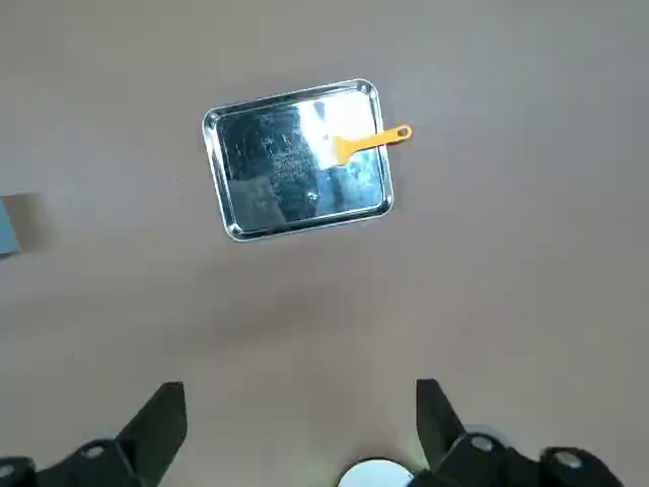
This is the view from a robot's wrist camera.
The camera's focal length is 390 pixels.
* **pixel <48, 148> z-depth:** 62 centimetres
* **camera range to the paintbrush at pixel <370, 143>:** 58 centimetres
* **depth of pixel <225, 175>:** 61 centimetres
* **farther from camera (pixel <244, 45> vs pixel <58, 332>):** pixel <58, 332>
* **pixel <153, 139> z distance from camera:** 61 centimetres
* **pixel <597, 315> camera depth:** 64 centimetres
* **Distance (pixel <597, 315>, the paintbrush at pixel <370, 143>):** 46 centimetres
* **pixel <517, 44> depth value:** 57 centimetres
